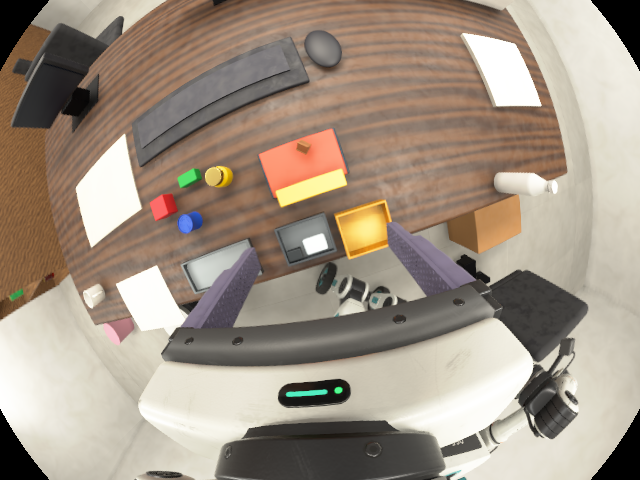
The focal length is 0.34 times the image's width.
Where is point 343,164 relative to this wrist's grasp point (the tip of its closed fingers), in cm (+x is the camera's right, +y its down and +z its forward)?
(5.3, -18.3, 27.8)

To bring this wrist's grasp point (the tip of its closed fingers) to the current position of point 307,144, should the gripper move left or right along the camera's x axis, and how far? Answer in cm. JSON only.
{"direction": "left", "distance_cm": 3.0}

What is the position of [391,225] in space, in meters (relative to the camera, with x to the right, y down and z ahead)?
(0.065, -0.013, 0.191)

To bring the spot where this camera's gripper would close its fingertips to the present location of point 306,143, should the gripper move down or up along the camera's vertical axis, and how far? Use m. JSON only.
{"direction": "up", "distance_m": 0.225}

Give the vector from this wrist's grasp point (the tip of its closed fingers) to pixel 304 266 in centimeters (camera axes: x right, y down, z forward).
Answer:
(-4.5, 6.9, 40.6)

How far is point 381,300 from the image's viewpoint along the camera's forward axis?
1.11 metres

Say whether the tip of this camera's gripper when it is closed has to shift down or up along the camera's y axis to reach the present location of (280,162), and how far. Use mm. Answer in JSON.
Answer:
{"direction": "up", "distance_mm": 187}

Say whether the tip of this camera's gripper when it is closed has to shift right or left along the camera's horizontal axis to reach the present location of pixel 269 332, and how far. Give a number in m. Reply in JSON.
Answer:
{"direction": "left", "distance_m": 0.020}

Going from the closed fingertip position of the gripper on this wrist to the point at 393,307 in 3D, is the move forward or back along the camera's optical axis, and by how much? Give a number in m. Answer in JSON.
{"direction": "back", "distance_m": 0.134}

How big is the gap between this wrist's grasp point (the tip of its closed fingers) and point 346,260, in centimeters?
122.5

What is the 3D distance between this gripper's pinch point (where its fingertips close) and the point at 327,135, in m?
0.36

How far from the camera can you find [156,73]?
44.5 centimetres

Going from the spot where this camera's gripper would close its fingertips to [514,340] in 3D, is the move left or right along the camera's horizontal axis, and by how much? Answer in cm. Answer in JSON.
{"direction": "right", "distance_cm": 5.6}

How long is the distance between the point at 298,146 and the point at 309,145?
0.03 m

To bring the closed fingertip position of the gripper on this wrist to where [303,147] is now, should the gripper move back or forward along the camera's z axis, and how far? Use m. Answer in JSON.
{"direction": "forward", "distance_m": 0.238}

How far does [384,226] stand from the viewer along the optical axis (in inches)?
22.88

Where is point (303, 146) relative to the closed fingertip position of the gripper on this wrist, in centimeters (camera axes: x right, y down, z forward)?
(-3.7, -20.9, 23.3)

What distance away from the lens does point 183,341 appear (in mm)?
72

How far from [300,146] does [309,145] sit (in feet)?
0.07

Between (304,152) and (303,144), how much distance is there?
45 millimetres
